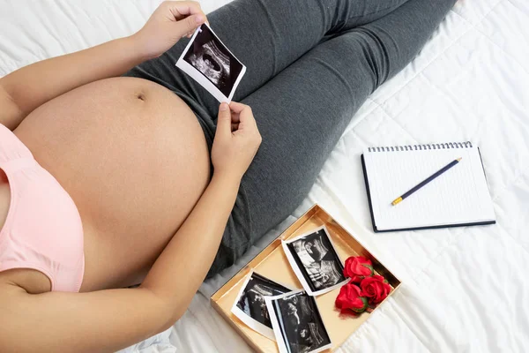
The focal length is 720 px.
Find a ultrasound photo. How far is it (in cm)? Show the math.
Pixel: (212, 63)
Opposite edges: (192, 37), (233, 93)
Size in pixels = √((233 − 192)² + (93 − 37)²) = 69 px
Physical size ≈ 9.6 cm
Distance = focal length × physical size / size in pixels = 720 × 9.6 / 69 = 100.2 cm
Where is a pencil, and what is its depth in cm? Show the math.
Pixel: (426, 181)
Opposite edges: (391, 204), (460, 158)
Size in pixels = √((460 − 391)² + (204 − 158)²) = 83 px
Physical size ≈ 12.6 cm
Distance = focal length × physical size / size in pixels = 720 × 12.6 / 83 = 109.3 cm
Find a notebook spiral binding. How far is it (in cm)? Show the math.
Pixel: (422, 146)
Opposite edges: (368, 150), (471, 144)
Size in pixels = √((471 − 368)² + (150 − 144)²) = 103 px
Physical size ≈ 16.2 cm
Distance = focal length × physical size / size in pixels = 720 × 16.2 / 103 = 113.2 cm
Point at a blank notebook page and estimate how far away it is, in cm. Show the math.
Pixel: (434, 196)
Opposite edges: (368, 185), (488, 194)
Size in pixels = √((488 − 368)² + (194 − 185)²) = 120 px
Physical size ≈ 18.3 cm
Distance = focal length × physical size / size in pixels = 720 × 18.3 / 120 = 109.8 cm
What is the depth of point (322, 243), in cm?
105.9
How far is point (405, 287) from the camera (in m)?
1.03
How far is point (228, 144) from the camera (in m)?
0.97
